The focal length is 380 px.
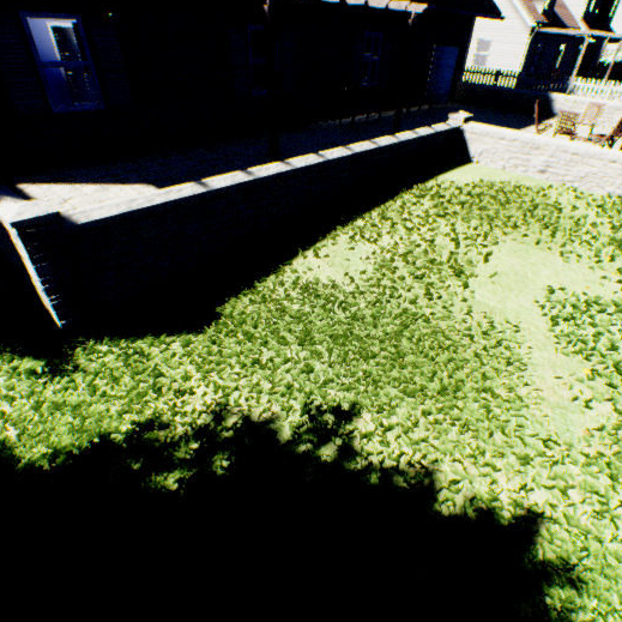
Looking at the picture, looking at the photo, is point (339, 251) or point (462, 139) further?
point (462, 139)

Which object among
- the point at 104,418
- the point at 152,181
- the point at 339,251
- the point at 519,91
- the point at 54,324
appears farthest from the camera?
the point at 519,91

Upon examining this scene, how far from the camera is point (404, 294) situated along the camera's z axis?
5.49 meters

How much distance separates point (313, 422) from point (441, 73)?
1830cm

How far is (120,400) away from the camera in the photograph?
4.28 m

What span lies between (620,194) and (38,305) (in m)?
11.3

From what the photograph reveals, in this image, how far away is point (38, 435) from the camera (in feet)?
13.3

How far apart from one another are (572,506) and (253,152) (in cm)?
956

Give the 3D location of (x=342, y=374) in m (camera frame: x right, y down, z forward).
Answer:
(0.37, 0.74, 4.37)

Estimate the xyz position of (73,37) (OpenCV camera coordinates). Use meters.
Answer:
(-7.54, -8.73, 12.96)

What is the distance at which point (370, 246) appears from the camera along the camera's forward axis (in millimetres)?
6458

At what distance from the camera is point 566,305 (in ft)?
17.0

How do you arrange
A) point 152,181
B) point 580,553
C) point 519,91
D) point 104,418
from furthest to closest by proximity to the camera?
point 519,91 → point 152,181 → point 104,418 → point 580,553

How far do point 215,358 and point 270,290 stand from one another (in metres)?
1.43

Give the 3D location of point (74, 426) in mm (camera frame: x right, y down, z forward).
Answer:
(-2441, 1206, 4106)

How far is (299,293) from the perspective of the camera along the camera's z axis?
546 centimetres

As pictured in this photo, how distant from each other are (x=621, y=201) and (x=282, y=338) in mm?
8176

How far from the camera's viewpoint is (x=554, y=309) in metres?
5.10

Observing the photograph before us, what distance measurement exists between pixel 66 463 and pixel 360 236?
512 cm

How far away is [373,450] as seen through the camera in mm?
3665

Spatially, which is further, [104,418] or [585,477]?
[104,418]

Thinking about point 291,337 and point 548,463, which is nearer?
point 548,463

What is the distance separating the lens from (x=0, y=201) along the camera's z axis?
4.68 m
